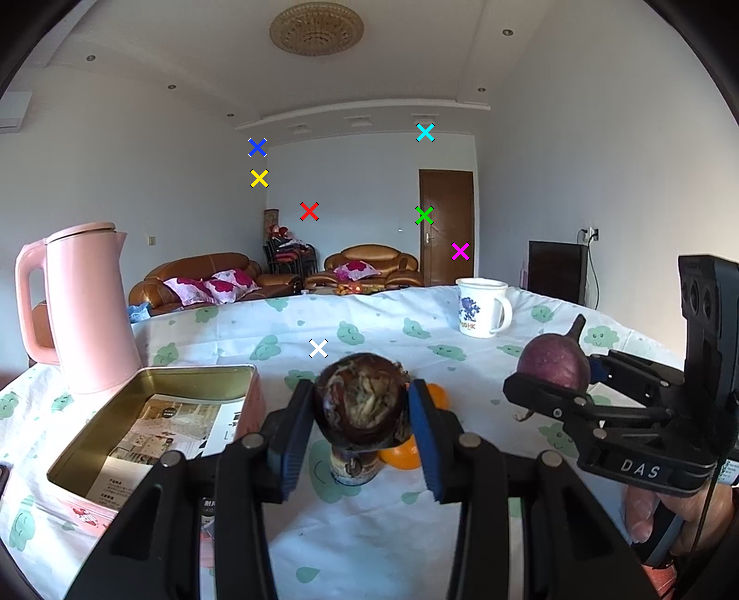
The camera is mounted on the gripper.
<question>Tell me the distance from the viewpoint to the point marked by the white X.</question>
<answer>Around 1.4 feet</answer>
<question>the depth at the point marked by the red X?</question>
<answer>Around 14.4 feet</answer>
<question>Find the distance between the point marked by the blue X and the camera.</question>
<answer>Around 12.9 feet</answer>
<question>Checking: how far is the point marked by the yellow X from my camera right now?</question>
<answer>Around 13.6 feet</answer>
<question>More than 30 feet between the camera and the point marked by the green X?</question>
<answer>No</answer>
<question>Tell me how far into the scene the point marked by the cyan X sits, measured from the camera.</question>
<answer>Around 12.6 feet</answer>
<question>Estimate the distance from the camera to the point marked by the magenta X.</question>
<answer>Around 13.9 feet</answer>
